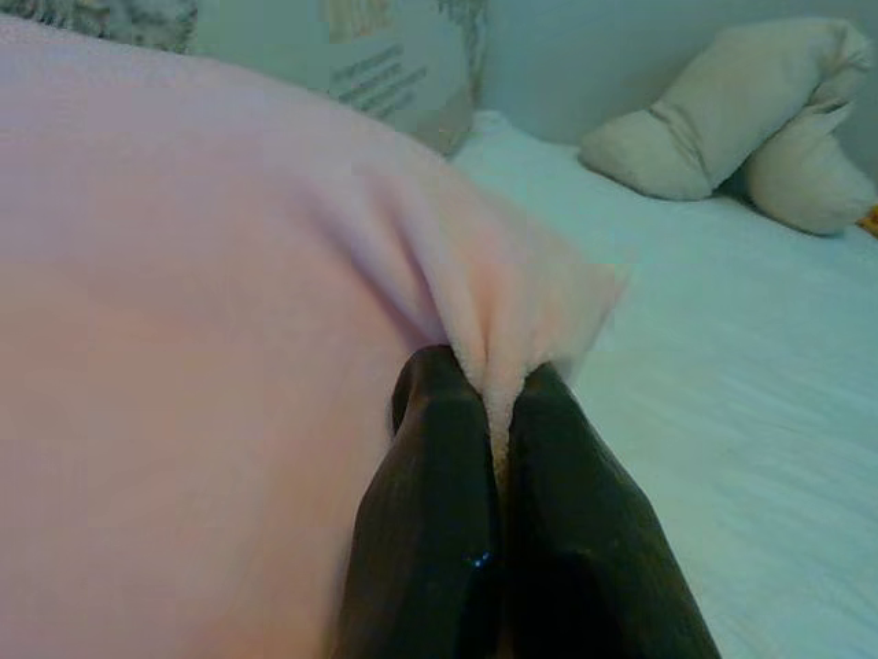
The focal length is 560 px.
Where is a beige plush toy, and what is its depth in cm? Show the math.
Location: (727, 125)
Edge pixels: (598, 126), (838, 126)
Size in the image = 838 - 598 = 240 px
Real size ≈ 35.7 cm
Distance = focal length · real size / size in the image = 560 · 35.7 / 240 = 83.3 cm
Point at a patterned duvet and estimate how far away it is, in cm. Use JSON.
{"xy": [398, 62], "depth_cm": 68.4}
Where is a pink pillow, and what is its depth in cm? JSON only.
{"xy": [192, 345], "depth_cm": 10.1}
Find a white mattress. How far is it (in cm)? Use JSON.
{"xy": [714, 412], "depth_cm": 47.0}
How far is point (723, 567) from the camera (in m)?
0.348
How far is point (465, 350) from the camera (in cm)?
8.2
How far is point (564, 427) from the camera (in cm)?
6.9
